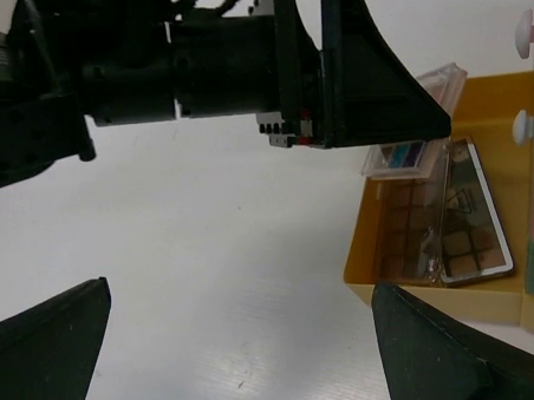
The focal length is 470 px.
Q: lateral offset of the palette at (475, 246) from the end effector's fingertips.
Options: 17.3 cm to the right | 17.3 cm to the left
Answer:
17.3 cm to the right
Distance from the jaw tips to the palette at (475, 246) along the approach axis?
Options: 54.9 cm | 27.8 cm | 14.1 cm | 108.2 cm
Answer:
14.1 cm
